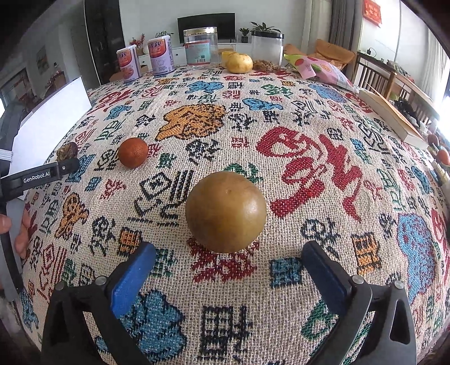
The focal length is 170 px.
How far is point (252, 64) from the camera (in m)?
0.327
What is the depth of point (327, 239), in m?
0.111
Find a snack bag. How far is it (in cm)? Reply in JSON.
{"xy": [321, 69], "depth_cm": 30.3}
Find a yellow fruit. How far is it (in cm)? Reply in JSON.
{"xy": [240, 63], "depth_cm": 31.0}
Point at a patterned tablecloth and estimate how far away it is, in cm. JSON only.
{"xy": [309, 157], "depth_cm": 16.2}
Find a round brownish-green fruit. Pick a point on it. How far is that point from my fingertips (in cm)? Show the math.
Where the fingertips would meet: at (229, 241), depth ≈ 12.9 cm
Round brownish-green fruit: at (225, 212), depth ≈ 8.3 cm
Forward = object depth − fingertip depth = 8.3 − 12.9 = -4.6 cm
Right of the fingertips ≈ -0.2 cm
Down from the fingertips ≈ -2.7 cm
Total distance = √(forward² + right² + down²) = √((-4.6)² + (-0.2)² + (-2.7)²) = 5.3 cm
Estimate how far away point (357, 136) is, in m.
0.187
